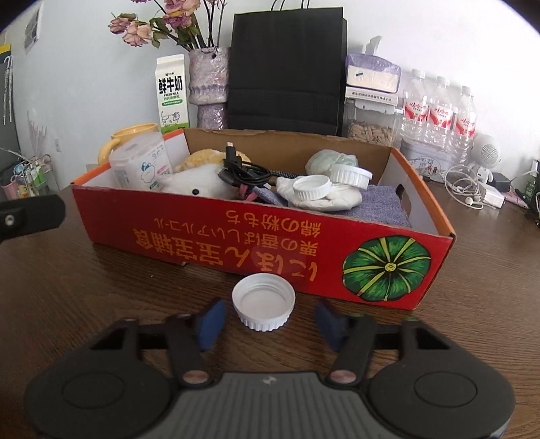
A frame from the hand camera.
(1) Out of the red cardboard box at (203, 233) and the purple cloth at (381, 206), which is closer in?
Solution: red cardboard box
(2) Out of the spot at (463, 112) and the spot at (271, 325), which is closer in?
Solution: spot at (271, 325)
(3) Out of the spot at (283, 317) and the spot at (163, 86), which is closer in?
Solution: spot at (283, 317)
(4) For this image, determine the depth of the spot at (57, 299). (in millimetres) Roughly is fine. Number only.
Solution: 162
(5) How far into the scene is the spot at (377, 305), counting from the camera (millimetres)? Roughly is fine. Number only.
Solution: 172
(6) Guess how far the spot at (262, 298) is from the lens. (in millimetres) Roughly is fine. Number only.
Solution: 164
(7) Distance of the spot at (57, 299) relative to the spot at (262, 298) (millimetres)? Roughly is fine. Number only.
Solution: 187
